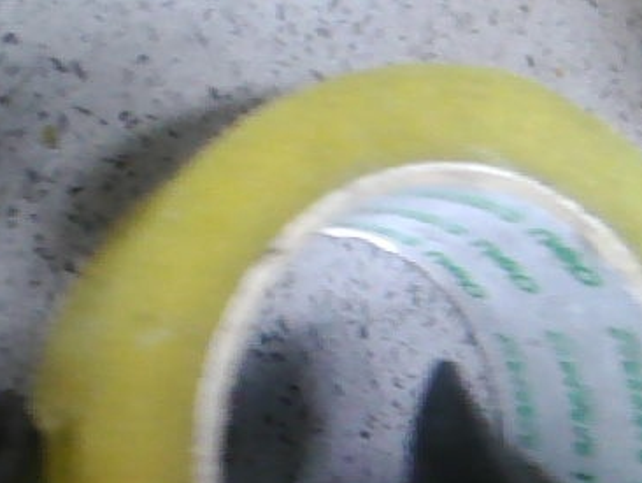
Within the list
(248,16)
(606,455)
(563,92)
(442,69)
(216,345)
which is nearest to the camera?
(216,345)

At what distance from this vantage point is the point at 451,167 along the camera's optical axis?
0.123 m

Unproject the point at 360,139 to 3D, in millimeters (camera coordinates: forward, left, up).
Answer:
(118, -5, 14)

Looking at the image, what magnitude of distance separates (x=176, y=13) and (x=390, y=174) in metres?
0.064

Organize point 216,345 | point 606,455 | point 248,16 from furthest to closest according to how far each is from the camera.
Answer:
point 248,16, point 606,455, point 216,345

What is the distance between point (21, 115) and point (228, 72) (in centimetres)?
4.0

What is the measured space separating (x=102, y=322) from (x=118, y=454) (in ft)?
0.054

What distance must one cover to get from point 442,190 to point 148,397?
0.053 m

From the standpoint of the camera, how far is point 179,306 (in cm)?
10.4

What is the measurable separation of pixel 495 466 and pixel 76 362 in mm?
53

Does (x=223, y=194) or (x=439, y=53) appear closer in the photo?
(x=223, y=194)

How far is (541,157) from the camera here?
0.425 ft

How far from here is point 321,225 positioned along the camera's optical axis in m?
0.114

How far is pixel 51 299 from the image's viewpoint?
0.143 meters

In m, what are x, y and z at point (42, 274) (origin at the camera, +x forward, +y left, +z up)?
(0.143, 0.047, -0.006)

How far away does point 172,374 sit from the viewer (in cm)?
10.3

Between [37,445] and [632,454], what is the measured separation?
0.304 ft

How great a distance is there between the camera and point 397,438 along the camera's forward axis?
0.167 meters

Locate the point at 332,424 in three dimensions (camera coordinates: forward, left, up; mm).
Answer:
(162, -2, -34)

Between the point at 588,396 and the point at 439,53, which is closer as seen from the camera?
the point at 588,396

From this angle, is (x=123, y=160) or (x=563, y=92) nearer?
(x=123, y=160)

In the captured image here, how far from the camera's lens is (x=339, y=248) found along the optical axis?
0.168 metres

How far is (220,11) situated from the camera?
16.4 centimetres
